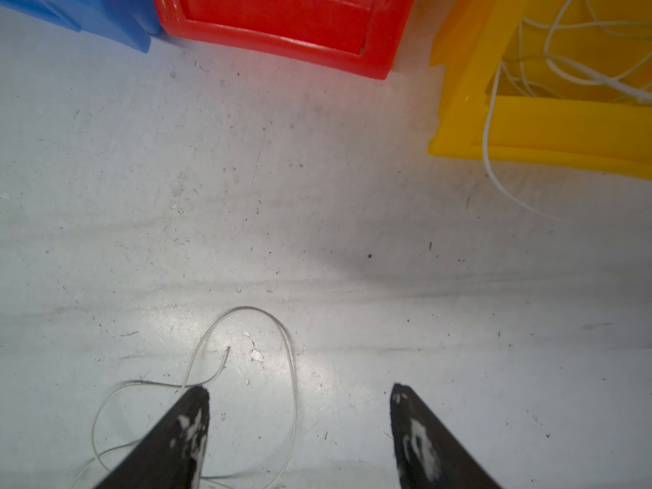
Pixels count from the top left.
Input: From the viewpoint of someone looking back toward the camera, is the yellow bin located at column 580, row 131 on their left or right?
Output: left
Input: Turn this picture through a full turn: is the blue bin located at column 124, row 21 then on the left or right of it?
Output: left
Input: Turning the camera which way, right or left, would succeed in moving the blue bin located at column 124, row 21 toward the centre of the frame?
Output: left
